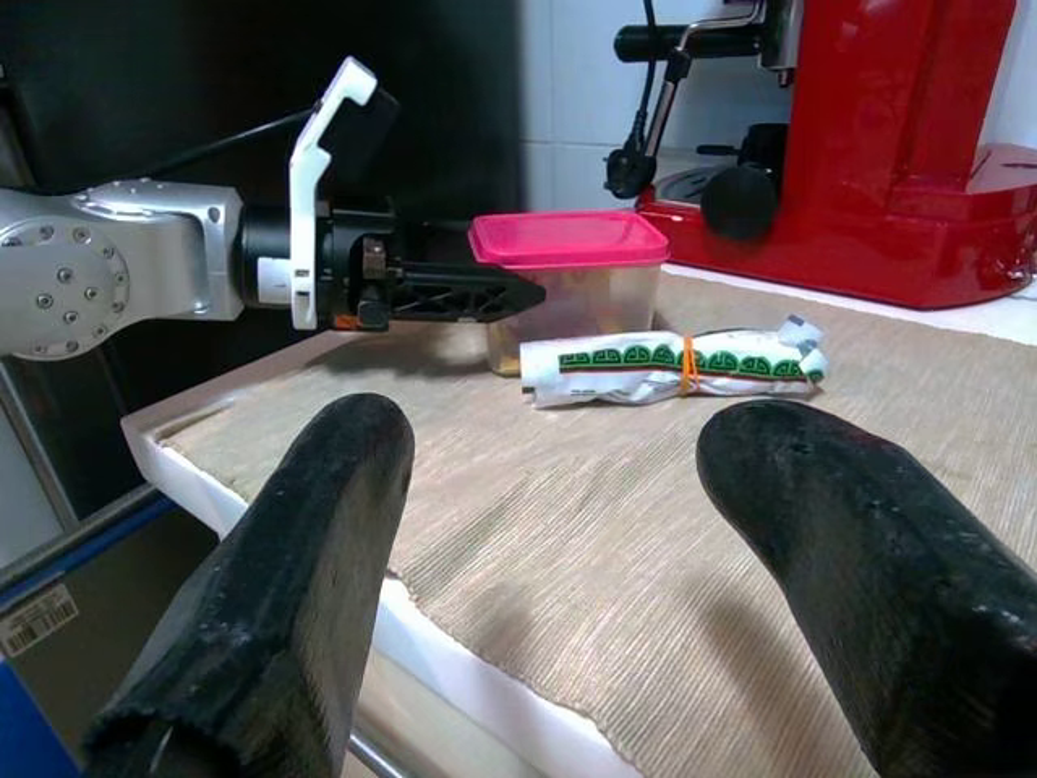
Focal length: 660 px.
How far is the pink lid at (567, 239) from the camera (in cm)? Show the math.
True span ~ 9.3 cm
Edges: (470, 243), (665, 237)
Span in the image = sqrt((665 - 470)**2 + (243 - 237)**2) = 195 px
Depth = focal length * true span / span in the image = 660 * 9.3 / 195 = 31.5 cm
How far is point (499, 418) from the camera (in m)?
0.288
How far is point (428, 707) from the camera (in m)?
0.211
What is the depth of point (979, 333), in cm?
36.5
